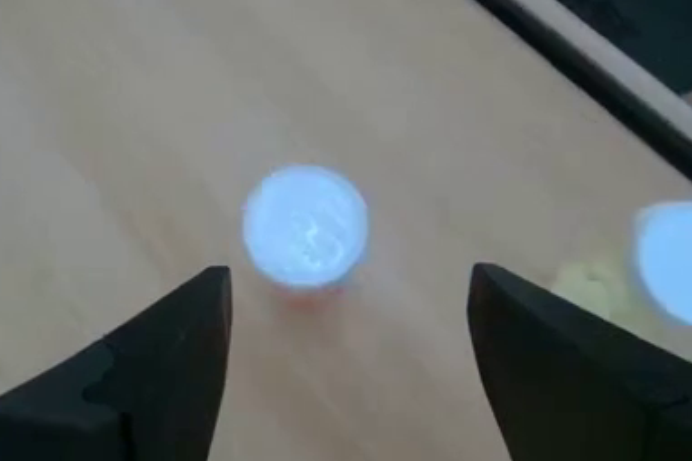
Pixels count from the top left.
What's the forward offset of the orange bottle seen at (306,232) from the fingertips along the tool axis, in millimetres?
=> 14 millimetres
